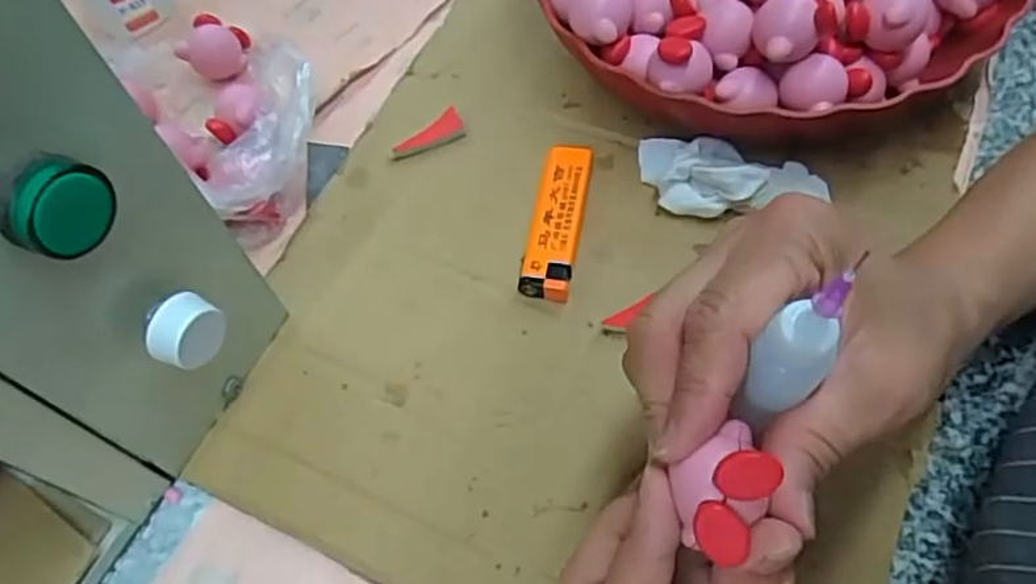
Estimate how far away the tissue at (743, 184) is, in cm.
36.0
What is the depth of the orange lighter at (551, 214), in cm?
35.9
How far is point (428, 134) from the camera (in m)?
0.389
